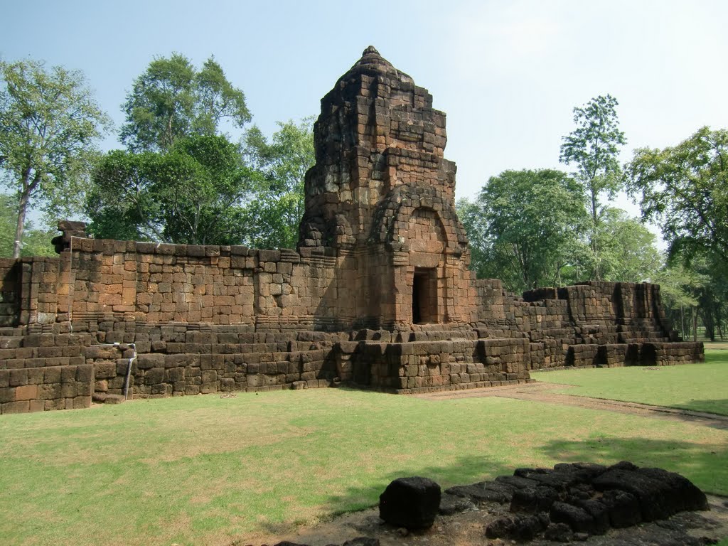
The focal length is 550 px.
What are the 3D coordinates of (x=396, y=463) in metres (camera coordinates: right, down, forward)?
(0.33, 1.92, 5.51)

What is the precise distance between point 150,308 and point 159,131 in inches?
937

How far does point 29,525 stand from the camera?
153 inches

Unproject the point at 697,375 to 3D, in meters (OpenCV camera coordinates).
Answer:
(8.83, 2.70, 14.45)

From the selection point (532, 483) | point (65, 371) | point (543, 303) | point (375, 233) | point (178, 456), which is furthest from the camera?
point (543, 303)

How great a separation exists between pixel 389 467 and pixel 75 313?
9010 millimetres

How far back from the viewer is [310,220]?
1554 cm

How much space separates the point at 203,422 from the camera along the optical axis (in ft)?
25.5

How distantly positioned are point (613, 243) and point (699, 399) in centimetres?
2627

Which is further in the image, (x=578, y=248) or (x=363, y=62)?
(x=578, y=248)

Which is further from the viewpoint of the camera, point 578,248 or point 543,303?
point 578,248

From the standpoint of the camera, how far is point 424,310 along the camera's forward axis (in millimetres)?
15695

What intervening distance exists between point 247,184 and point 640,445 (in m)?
24.4

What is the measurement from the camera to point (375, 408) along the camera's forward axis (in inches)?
362

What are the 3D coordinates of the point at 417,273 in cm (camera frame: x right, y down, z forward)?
(154, 1, 1560)

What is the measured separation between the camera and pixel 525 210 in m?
32.2

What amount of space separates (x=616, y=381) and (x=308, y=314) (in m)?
7.83

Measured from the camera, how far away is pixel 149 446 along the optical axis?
6.24 meters

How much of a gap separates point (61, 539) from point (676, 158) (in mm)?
25007

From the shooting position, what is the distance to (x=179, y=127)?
33844mm

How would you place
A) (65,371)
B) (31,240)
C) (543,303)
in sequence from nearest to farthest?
(65,371), (543,303), (31,240)

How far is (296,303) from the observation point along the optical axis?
1424 centimetres

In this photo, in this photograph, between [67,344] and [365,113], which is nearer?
[67,344]
